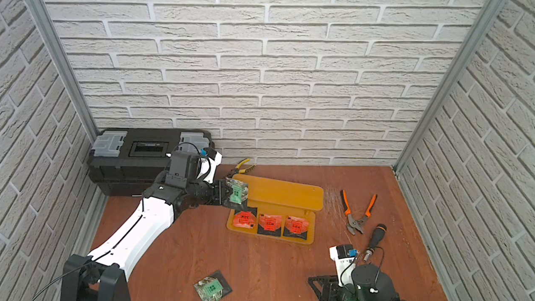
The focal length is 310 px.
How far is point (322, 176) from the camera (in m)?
1.21
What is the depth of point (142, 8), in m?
0.82
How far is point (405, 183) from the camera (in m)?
1.24
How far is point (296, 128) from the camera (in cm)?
113.6
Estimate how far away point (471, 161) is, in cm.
88.7
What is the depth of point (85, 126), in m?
1.08
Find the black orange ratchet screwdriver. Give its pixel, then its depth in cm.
(381, 228), 101.3 cm
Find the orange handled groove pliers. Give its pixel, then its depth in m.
(353, 225), 1.047 m
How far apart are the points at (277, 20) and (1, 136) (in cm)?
75.2
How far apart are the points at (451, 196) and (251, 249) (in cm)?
65.5
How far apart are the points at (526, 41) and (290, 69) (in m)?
0.57
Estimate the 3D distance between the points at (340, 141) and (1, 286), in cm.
113.9
